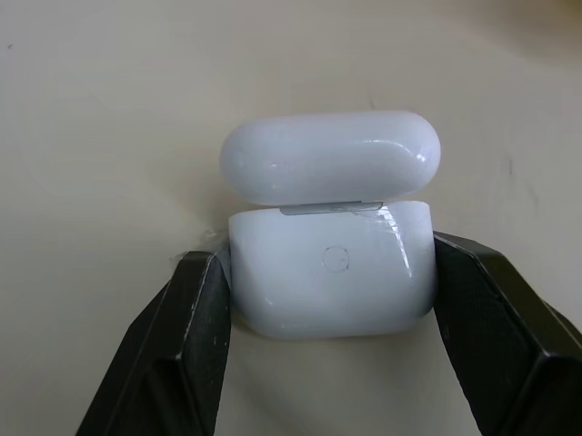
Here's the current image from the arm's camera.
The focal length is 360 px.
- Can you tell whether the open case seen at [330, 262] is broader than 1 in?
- Yep.
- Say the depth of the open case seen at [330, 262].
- 8.4 cm.
